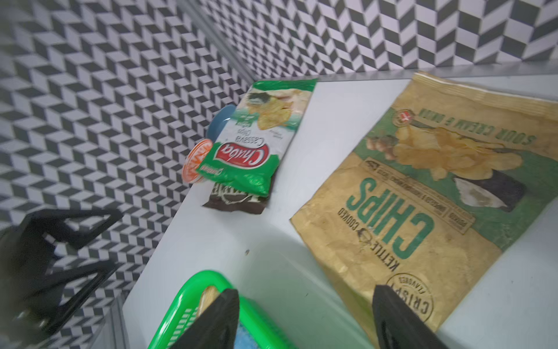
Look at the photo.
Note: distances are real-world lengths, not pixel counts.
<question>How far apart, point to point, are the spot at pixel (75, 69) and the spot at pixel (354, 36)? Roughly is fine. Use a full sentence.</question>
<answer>The direct distance between the spot at pixel (75, 69) and the spot at pixel (354, 36) works out to 22 in.</answer>
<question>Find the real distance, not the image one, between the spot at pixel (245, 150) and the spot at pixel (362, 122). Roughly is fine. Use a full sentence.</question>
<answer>The spot at pixel (362, 122) lies at a distance from the spot at pixel (245, 150) of about 9 in.</answer>
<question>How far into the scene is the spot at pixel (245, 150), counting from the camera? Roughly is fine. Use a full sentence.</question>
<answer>The spot at pixel (245, 150) lies at roughly 16 in from the camera.</answer>
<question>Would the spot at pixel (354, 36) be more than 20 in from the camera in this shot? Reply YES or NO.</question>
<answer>NO</answer>
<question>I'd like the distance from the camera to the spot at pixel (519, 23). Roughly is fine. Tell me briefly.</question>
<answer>The depth of the spot at pixel (519, 23) is 8 in.</answer>
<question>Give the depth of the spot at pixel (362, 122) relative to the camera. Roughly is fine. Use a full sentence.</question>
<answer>Looking through the camera, the spot at pixel (362, 122) is about 13 in away.</answer>
